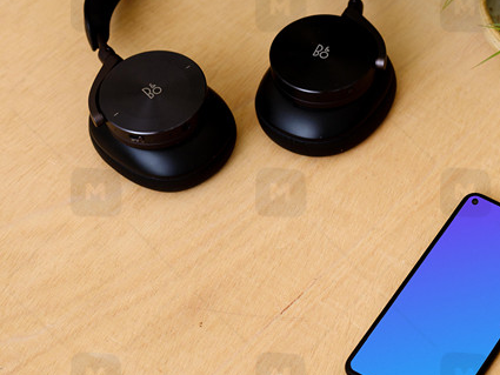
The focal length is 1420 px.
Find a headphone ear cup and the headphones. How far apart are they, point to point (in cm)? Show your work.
Headphone ear cup: at (173, 156), depth ≈ 85.4 cm
Headphones: at (177, 91), depth ≈ 84.5 cm
Offset across the image ≈ 3.9 cm
Depth offset = 85.4 - 84.5 = 0.9 cm
Straight-line distance = √(offset across the image² + depth offset²) = √(3.9² + 0.9²) = 4.0 cm
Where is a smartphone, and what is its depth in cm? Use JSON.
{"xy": [457, 308], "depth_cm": 83.4}
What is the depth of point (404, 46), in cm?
92.3
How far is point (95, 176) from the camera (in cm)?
87.8
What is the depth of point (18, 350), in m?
0.83
